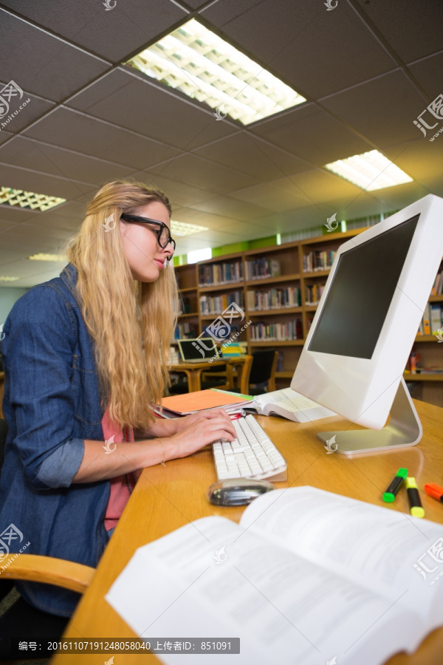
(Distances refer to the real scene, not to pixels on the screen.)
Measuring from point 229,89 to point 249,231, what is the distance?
12.3 ft

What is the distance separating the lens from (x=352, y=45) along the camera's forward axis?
7.72 ft

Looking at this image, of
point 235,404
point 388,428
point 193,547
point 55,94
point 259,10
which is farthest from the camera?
point 55,94

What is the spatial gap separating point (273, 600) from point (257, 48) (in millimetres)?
2785

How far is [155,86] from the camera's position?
8.82ft

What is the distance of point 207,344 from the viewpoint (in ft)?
16.7

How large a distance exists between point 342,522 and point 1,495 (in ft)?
2.25

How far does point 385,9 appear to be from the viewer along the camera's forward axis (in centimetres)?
210

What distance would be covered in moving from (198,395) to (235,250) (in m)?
6.53

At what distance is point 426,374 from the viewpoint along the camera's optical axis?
14.7 ft

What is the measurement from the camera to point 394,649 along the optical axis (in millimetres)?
291

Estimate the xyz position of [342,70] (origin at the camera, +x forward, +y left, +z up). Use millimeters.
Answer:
(2572, -760, 1647)

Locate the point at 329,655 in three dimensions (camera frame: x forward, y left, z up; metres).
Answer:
(0.28, -0.08, -0.22)

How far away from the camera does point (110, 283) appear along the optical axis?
0.92 m

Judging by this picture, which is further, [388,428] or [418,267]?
[388,428]

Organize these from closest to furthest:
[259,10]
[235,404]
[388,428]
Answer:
[388,428] → [235,404] → [259,10]

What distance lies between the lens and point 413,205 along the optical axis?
746 millimetres

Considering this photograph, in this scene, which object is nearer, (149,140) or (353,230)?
(149,140)

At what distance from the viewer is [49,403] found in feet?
2.35

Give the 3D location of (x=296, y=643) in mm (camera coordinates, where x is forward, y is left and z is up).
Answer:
(296, -54, -225)

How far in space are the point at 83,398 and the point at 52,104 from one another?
272 centimetres

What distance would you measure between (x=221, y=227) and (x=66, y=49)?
163 inches

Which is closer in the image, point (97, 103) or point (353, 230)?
point (97, 103)
